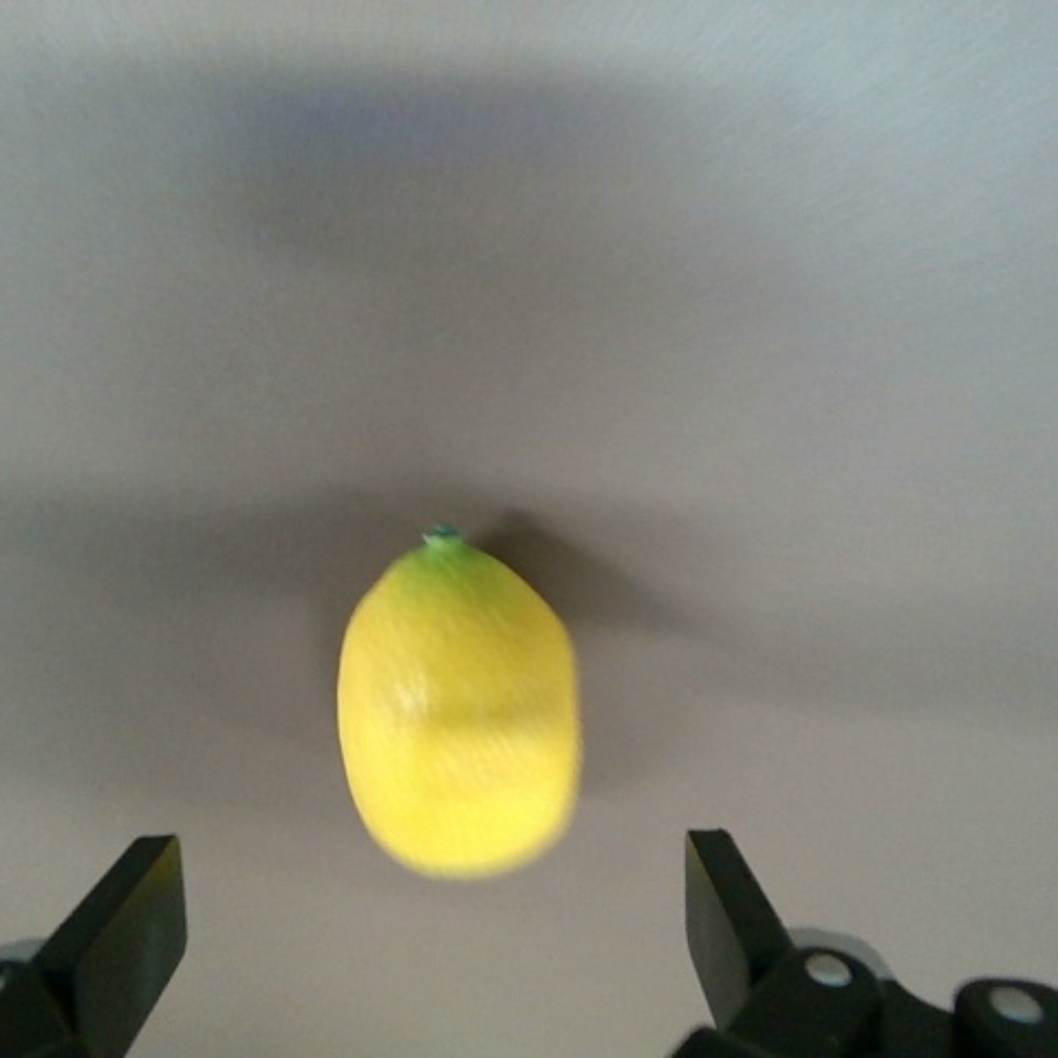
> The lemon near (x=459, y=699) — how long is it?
8.9 cm
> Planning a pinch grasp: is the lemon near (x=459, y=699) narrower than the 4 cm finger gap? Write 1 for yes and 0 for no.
0
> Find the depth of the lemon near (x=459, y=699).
19.0 cm
